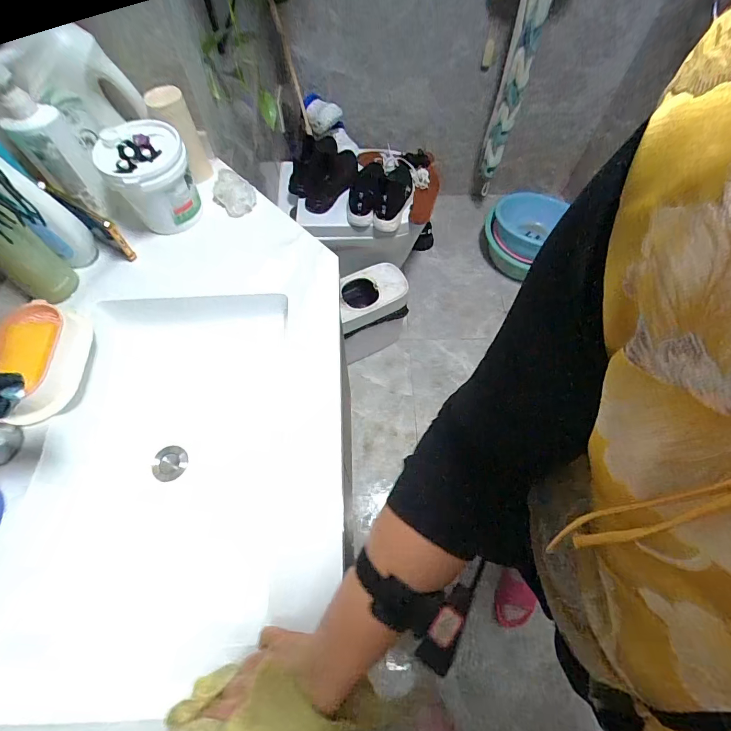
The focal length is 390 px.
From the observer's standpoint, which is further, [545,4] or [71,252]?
[545,4]

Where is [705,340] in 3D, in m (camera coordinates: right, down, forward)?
(0.120, -0.009, 0.138)

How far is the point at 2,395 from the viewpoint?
38.2 centimetres

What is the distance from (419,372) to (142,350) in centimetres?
100.9

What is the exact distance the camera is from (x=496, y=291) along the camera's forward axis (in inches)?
63.72

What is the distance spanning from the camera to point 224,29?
70.9 cm

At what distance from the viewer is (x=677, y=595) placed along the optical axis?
19.8 cm

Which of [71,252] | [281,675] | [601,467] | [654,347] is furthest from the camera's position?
[71,252]

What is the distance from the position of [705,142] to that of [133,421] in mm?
730

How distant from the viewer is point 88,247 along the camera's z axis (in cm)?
62.4

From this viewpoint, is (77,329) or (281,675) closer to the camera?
(281,675)

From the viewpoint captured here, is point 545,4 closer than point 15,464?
No

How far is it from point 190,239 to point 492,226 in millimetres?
1269

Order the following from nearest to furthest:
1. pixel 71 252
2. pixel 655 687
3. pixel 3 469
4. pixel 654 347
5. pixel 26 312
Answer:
pixel 654 347 < pixel 655 687 < pixel 3 469 < pixel 26 312 < pixel 71 252

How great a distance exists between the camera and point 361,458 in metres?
1.323

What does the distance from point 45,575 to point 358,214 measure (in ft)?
3.408

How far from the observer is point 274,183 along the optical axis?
52.08 inches

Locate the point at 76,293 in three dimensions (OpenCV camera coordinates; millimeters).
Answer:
(-469, -117, 638)

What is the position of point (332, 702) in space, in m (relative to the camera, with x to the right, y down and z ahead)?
(-0.027, 0.277, 0.324)

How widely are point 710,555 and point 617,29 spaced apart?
1.788m

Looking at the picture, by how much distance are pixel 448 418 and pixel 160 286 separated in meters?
0.581

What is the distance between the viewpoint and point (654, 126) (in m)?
0.149

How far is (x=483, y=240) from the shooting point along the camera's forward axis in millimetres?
1619
